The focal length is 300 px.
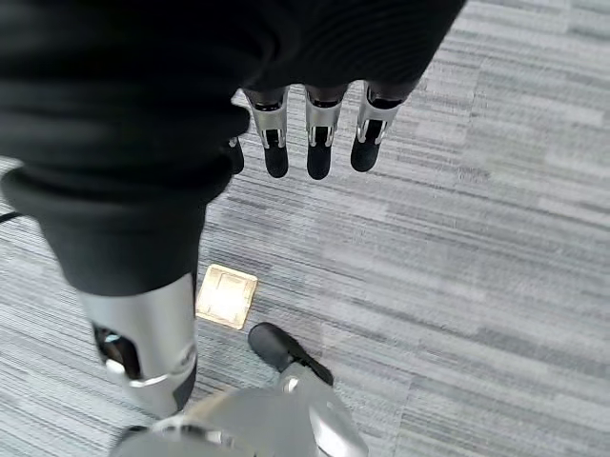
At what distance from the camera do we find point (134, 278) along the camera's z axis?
0.055 m

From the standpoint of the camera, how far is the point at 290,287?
0.597 metres

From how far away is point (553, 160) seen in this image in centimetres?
59.3

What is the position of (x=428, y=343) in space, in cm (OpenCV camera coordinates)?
(25.9, 18.9, 56.9)

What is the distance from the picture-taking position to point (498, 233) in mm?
585

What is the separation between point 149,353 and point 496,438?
69.8 centimetres

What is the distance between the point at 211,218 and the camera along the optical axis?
24.53 inches

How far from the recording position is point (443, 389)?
21.88 inches

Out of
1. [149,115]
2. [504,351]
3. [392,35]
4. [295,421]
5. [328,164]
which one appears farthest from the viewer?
[504,351]

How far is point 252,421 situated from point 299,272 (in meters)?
0.364

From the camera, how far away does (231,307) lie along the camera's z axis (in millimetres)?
602

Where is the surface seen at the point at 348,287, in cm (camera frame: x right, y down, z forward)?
(11.4, 8.7, 59.0)

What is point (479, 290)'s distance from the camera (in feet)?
1.884

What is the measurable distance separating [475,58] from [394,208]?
36.7cm

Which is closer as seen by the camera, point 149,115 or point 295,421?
point 149,115

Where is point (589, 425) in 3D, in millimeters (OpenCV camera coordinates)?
(534, 326, 524)

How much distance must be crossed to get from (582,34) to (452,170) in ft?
1.377

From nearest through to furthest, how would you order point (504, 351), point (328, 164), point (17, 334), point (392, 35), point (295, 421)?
1. point (392, 35)
2. point (328, 164)
3. point (295, 421)
4. point (504, 351)
5. point (17, 334)

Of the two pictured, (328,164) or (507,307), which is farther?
(507,307)

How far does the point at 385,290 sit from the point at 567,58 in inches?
24.39

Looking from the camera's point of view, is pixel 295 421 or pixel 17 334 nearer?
pixel 295 421

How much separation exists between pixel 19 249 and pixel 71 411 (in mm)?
367

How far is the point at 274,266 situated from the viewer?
1.985 feet
